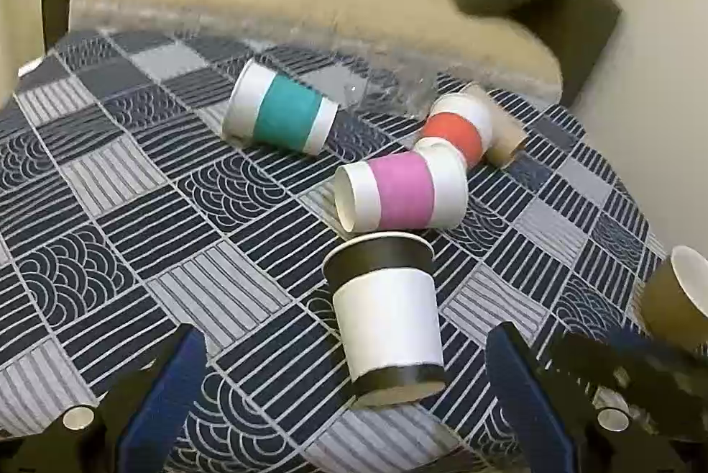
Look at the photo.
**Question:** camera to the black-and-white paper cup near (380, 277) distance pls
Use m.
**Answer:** Estimated at 0.258 m.

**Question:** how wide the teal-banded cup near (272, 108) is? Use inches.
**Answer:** The teal-banded cup near (272, 108): about 2.4 in.

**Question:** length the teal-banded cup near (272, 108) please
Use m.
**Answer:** It measures roughly 0.092 m.

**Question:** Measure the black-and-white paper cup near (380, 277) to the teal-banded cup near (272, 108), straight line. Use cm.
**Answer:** Just about 19.3 cm.

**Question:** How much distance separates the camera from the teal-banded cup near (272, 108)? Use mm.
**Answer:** Maybe 374 mm.

